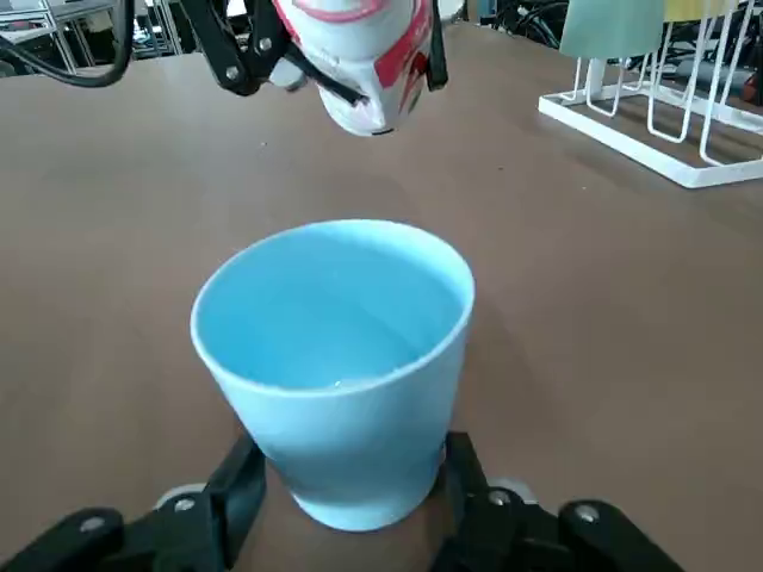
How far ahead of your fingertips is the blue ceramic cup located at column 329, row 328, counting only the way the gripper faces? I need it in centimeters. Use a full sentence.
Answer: Moving straight along its axis, the tool tip reaches the level of the blue ceramic cup located at column 329, row 328 after 2.1 centimeters.
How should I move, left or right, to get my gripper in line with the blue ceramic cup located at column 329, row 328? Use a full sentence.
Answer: The blue ceramic cup located at column 329, row 328 is positioned to the gripper's left.
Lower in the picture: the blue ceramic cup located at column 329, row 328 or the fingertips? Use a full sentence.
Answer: In the picture, the fingertips appear lower than the blue ceramic cup located at column 329, row 328.
